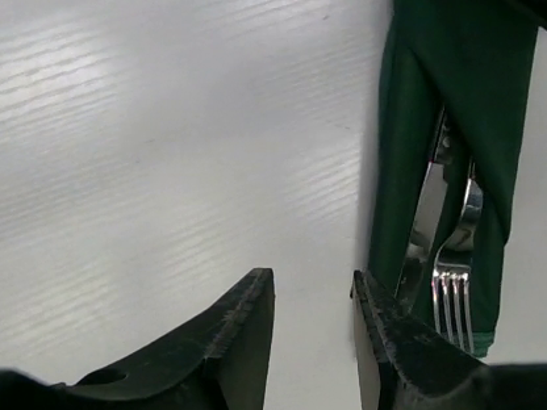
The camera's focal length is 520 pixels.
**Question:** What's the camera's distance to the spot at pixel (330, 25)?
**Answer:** 241 millimeters

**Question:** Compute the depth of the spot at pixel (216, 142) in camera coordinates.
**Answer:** 245 millimeters

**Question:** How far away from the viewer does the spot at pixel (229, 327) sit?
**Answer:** 98 millimeters

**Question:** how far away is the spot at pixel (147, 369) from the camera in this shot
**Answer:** 78 millimeters

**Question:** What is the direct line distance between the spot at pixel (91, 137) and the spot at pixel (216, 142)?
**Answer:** 53 millimeters

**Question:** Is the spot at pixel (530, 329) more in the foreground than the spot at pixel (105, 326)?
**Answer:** No

